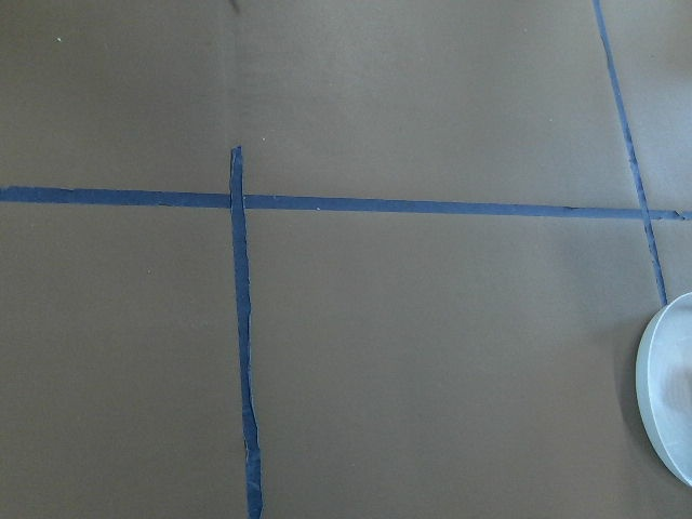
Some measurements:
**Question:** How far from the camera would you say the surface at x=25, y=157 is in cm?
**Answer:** around 29.6 cm

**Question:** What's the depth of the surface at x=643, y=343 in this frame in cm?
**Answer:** around 44.0 cm

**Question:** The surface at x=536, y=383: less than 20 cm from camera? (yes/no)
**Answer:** no

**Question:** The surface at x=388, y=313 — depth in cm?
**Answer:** around 36.4 cm

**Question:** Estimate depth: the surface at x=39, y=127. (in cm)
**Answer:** around 30.2 cm

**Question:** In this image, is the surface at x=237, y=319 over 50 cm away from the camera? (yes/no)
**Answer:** no

